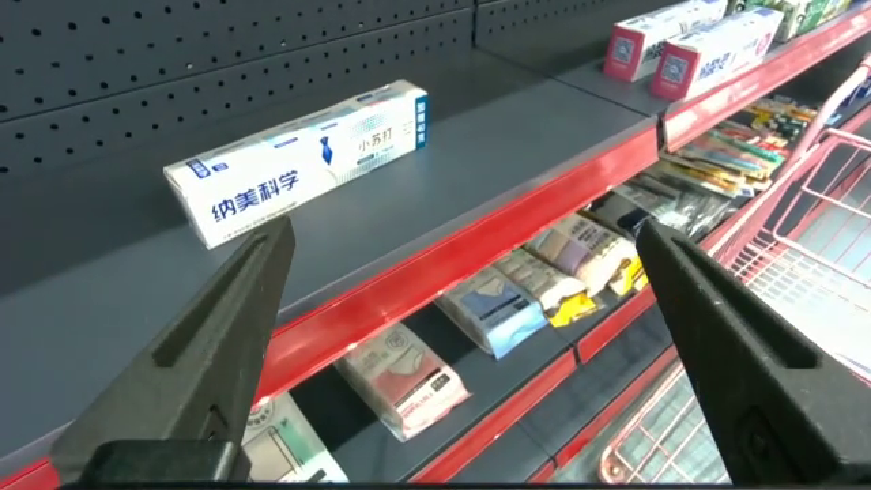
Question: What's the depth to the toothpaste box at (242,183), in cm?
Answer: 29.7cm

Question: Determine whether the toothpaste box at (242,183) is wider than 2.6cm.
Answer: yes

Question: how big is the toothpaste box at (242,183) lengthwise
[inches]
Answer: 8.0in

